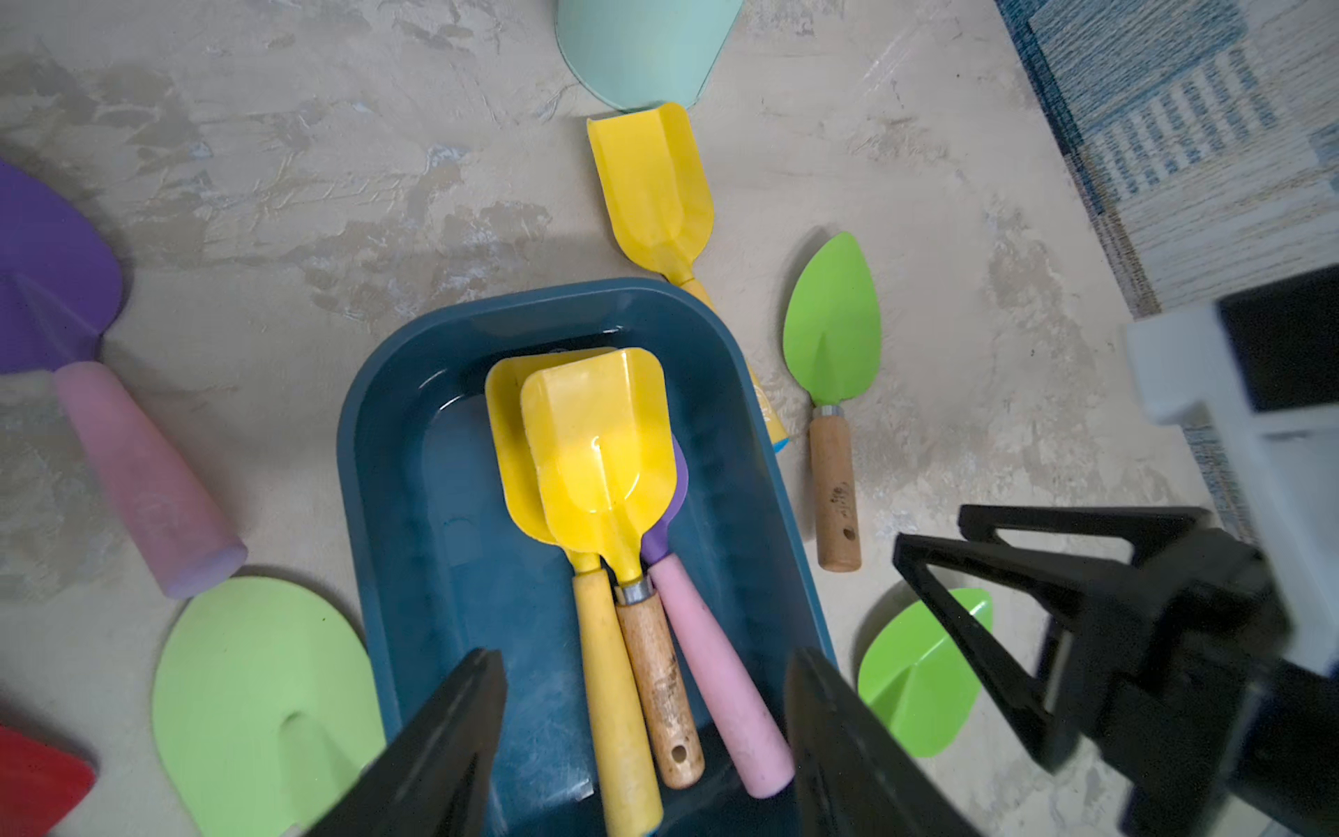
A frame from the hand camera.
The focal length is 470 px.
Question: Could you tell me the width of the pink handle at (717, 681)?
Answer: ~23mm

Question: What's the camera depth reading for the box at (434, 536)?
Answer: ~215mm

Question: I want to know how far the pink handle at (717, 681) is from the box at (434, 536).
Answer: ~143mm

